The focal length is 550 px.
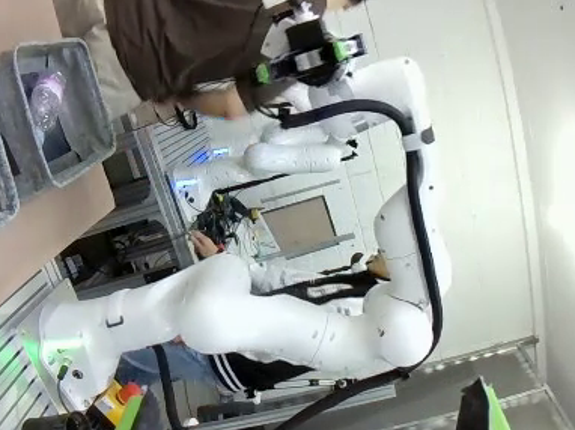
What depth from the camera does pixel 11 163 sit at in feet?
2.34

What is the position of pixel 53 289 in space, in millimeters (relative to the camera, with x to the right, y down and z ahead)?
(-471, 144, 1022)

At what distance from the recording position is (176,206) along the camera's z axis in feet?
6.62

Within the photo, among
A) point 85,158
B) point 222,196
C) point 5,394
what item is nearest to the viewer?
point 5,394

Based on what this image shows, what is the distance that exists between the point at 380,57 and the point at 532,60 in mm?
986

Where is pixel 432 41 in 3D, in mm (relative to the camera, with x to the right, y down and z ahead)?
(955, -1158, 3404)

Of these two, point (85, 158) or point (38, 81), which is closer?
point (38, 81)

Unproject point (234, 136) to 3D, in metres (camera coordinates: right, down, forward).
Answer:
(-0.333, -0.498, 3.393)

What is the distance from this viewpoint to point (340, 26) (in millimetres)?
3391

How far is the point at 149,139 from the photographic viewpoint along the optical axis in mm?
1949

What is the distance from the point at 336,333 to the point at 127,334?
36.7 centimetres

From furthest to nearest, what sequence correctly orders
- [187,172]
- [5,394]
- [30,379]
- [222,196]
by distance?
[222,196] > [187,172] > [30,379] > [5,394]

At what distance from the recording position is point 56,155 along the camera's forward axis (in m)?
0.89

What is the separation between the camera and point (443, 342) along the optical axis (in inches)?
156.24

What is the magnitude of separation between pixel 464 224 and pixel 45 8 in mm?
3280

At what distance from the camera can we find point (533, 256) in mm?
3707

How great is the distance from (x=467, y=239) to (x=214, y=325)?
3217 mm

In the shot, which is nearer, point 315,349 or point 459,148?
point 315,349

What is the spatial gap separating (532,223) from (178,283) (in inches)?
129.01

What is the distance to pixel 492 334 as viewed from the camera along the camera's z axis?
3942mm

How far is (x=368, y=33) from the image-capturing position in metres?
3.41

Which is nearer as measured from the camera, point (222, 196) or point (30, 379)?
point (30, 379)

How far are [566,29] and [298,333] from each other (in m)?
2.33
